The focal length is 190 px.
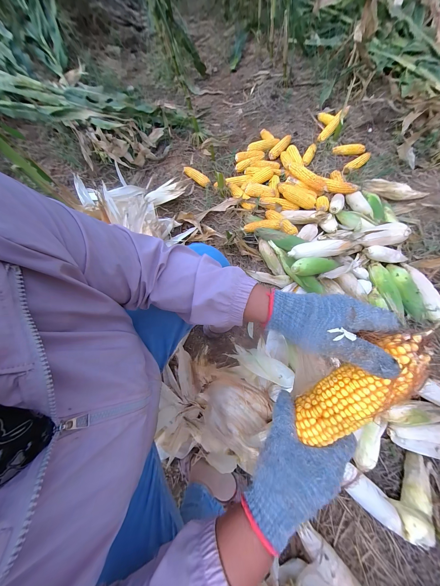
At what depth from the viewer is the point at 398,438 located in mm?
611

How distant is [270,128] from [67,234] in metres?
1.788

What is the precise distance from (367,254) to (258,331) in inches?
21.91

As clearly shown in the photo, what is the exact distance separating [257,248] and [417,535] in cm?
102.0

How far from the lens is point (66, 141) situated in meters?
1.310

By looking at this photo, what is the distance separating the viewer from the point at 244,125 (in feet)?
4.522

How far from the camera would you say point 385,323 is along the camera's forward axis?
219mm

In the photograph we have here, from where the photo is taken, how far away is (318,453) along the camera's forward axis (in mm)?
229

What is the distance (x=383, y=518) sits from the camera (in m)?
0.546

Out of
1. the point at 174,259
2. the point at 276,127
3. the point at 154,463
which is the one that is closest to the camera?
the point at 174,259

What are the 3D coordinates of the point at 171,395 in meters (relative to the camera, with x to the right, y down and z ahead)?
(-0.161, 0.340, 0.646)

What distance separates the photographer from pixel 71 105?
140.4 centimetres

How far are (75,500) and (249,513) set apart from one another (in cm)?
17.7

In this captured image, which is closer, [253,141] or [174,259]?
[174,259]

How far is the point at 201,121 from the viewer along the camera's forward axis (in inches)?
55.81

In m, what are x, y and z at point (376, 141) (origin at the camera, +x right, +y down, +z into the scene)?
(0.998, -0.963, 1.240)

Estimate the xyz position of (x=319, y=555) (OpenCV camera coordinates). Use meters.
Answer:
(0.264, 0.693, 0.514)

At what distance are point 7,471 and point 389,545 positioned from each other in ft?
3.123

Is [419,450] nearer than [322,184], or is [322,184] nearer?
[419,450]

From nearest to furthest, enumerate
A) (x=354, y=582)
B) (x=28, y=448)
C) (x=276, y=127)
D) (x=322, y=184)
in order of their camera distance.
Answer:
(x=28, y=448) < (x=354, y=582) < (x=322, y=184) < (x=276, y=127)

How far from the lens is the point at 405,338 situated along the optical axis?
204 mm

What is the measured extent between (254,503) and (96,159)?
5.720 feet
